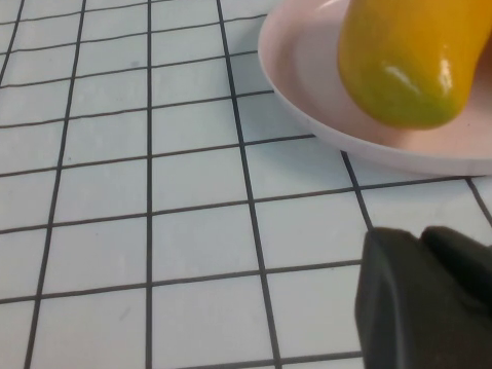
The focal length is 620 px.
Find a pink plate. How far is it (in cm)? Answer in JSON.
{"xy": [300, 29], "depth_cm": 36.7}
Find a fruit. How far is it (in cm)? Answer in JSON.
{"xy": [420, 13], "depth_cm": 26.8}
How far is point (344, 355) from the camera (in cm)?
22.2
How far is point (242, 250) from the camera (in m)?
0.26
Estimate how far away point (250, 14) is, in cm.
40.1
